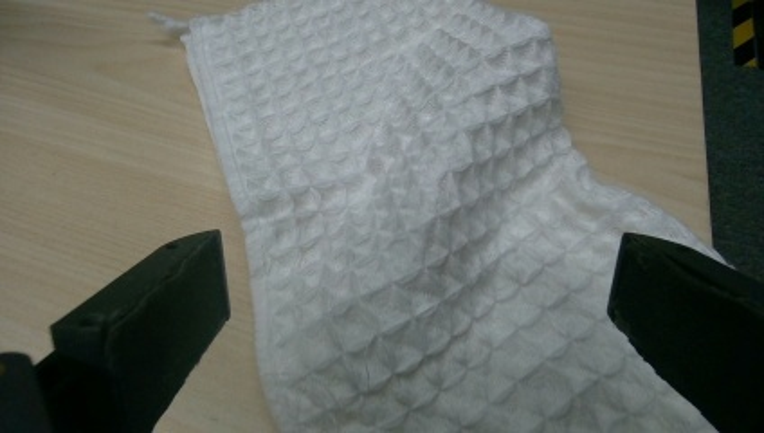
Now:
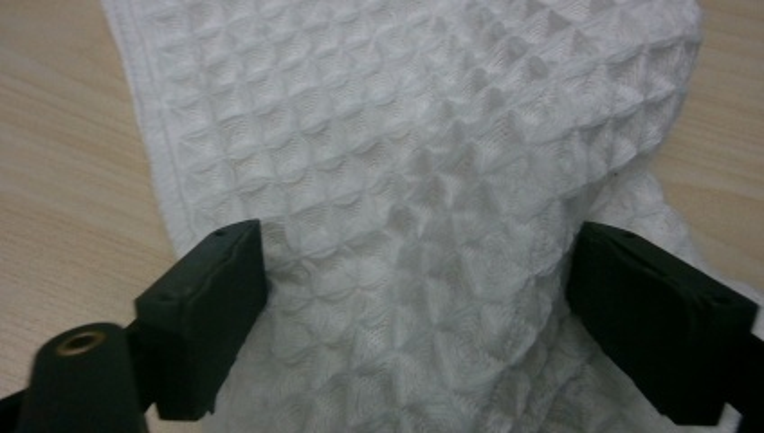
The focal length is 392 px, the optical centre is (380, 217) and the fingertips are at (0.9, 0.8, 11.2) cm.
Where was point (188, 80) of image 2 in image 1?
[240, 98]
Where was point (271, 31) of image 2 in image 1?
[293, 68]
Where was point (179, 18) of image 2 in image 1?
[235, 64]
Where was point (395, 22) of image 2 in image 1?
[372, 58]
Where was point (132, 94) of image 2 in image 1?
[204, 109]
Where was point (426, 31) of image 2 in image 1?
[392, 62]
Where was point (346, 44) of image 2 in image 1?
[341, 72]
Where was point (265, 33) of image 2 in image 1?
[289, 69]
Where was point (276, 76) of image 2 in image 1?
[296, 92]
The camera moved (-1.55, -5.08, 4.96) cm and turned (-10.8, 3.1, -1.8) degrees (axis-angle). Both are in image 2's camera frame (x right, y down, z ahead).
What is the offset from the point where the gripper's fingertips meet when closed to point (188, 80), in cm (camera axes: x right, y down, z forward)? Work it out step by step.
Same point in image 1: (240, 98)
Lens distortion: small
Without the rotation = (240, 98) rotated by (10.8, -3.1, 1.8) degrees = (208, 2)
Disparity in y = 2 - 80 = -78 px
Pixels from centre = 2 - 217 = -215 px
Depth = (focal length * move down - pixels from centre * move ahead) / disparity = (392 * (-5.08) - (-215) * 4.96) / (-78) = (-1991.36 - (-1066.4)) / (-78) = -924.96 / (-78) = 11.9 cm
Right of the camera = (x - centre x) * depth / focal length = (188 - 380) * 11.9 / 392 = -5.8 cm
Down from the camera = (y - centre y) * depth / focal length = (80 - 217) * 11.9 / 392 = -4.2 cm
From the fingertips = (right, down, depth) - fingertips = (-5.8, -4.2, 11.9) - (0.9, 0.8, 11.2) = (-6.7, -5.0, 0.7) cm
Is that point where the fingertips would close? no
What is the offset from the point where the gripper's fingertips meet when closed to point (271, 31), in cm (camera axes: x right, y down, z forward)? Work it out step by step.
Same point in image 1: (293, 68)
Lens distortion: small
Without the rotation = (293, 68) rotated by (10.8, -3.1, 1.8) degrees = (267, -31)
Disparity in y = -31 - 31 = -62 px
Pixels from centre = -31 - 217 = -248 px
Depth = (focal length * move down - pixels from centre * move ahead) / disparity = (392 * (-5.08) - (-248) * 4.96) / (-62) = (-1991.36 - (-1230.08)) / (-62) = -761.28 / (-62) = 12.3 cm
Right of the camera = (x - centre x) * depth / focal length = (271 - 380) * 12.3 / 392 = -3.4 cm
Down from the camera = (y - centre y) * depth / focal length = (31 - 217) * 12.3 / 392 = -5.8 cm
From the fingertips = (right, down, depth) - fingertips = (-3.4, -5.8, 12.3) - (0.9, 0.8, 11.2) = (-4.3, -6.6, 1.1) cm
Is that point where the fingertips would close? no
